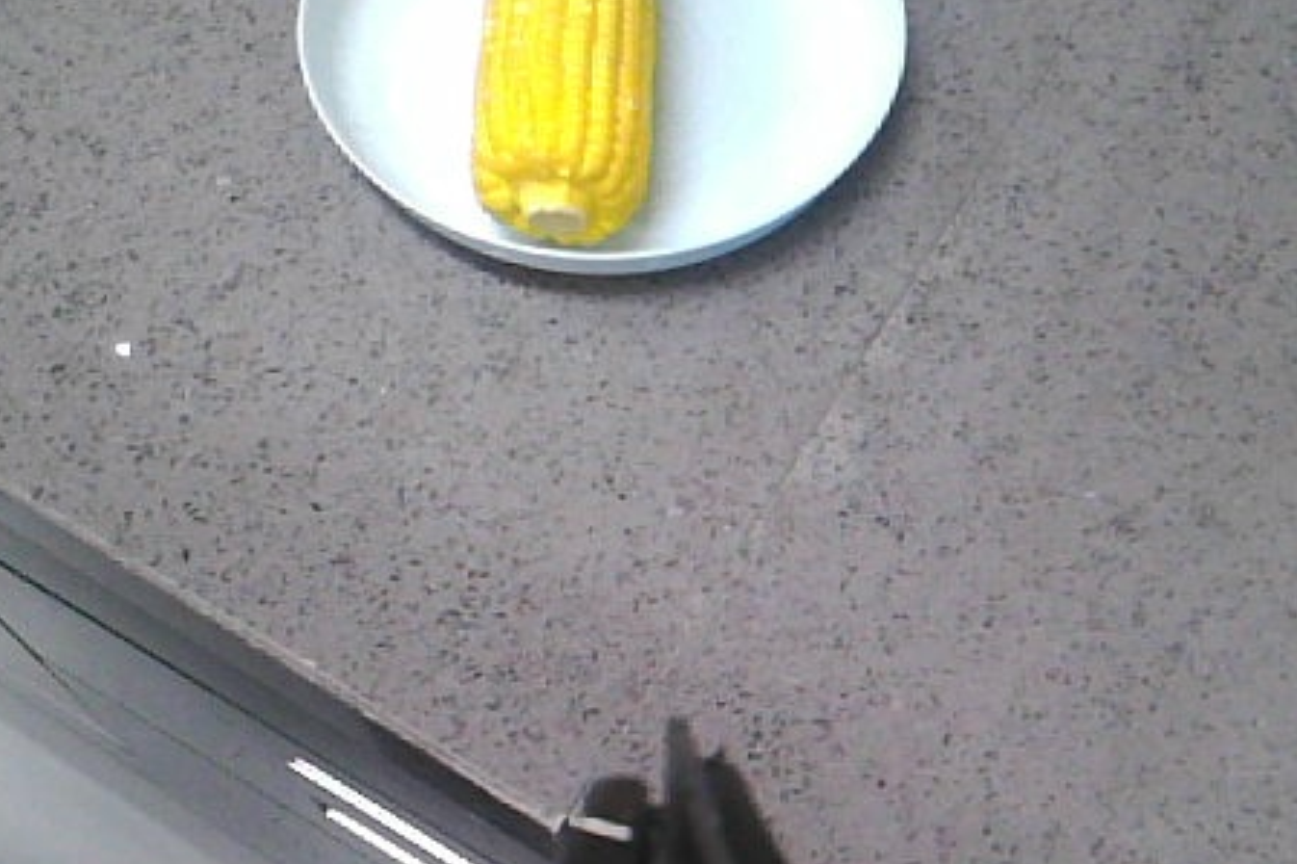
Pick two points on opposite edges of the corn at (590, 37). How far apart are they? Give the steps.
Physical span ≈ 4.8 cm
Edge pixels: (482, 34), (652, 40)
Span in pixels = sqrt((652 - 482)^2 + (40 - 34)^2) = 170 px
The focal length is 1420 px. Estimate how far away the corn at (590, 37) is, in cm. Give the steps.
Distance = focal length * physical span / span in pixels = 1420 * 4.8 / 170 = 40.1 cm
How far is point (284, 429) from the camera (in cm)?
38.7
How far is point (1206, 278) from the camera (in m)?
0.418
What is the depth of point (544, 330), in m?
0.404
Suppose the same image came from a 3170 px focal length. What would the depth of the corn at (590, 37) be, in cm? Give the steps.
Distance = focal length * physical span / span in pixels = 3170 * 4.8 / 170 = 89.5 cm
